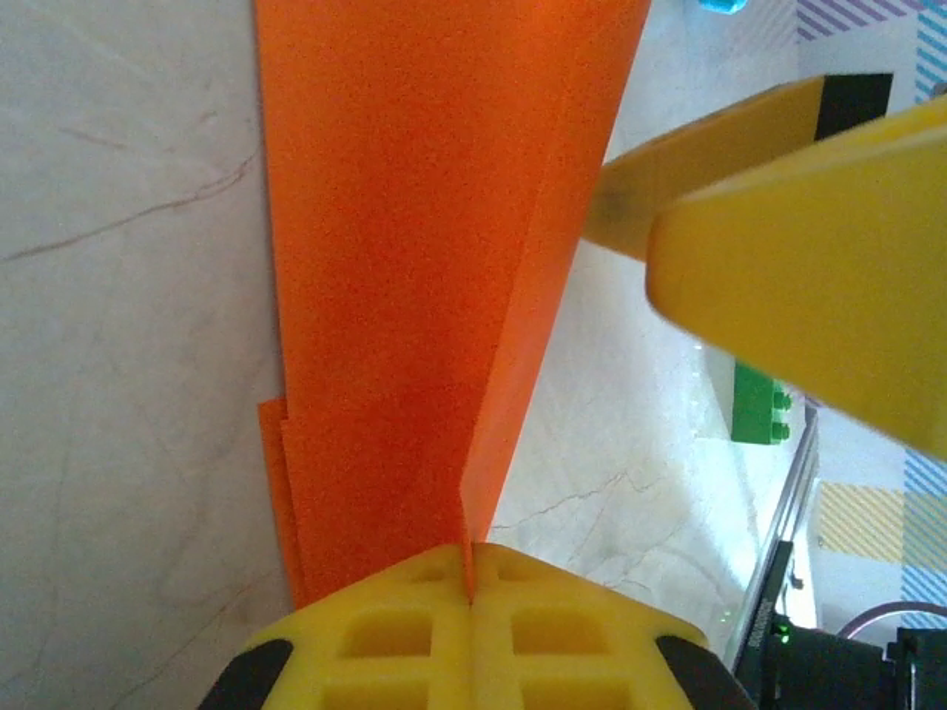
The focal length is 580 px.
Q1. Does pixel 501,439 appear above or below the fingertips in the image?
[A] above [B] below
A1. [A] above

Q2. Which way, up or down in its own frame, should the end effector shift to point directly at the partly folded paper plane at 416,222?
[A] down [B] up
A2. [B] up

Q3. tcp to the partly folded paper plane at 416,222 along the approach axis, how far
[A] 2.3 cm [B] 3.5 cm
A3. [B] 3.5 cm

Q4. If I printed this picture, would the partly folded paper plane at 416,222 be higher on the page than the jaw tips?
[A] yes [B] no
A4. [A] yes

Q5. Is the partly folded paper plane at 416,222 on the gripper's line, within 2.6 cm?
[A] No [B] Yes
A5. [A] No

